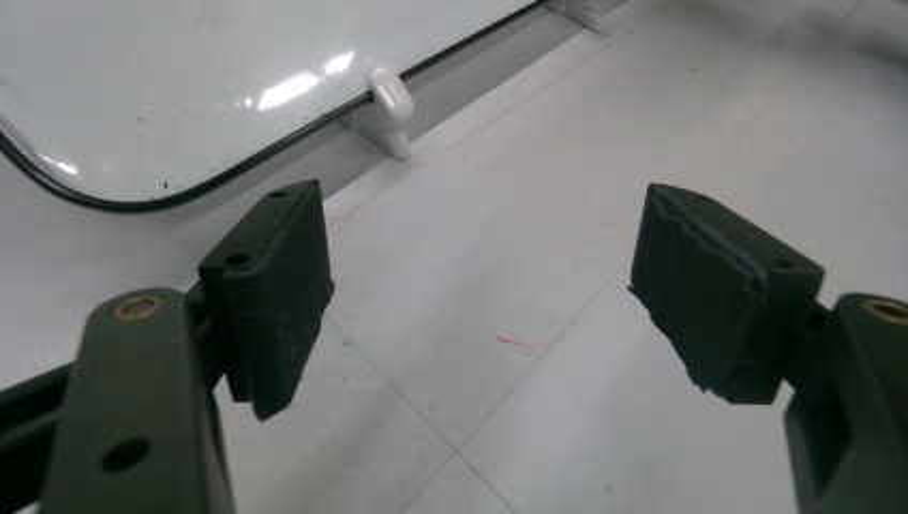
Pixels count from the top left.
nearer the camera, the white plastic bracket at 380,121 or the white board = the white board
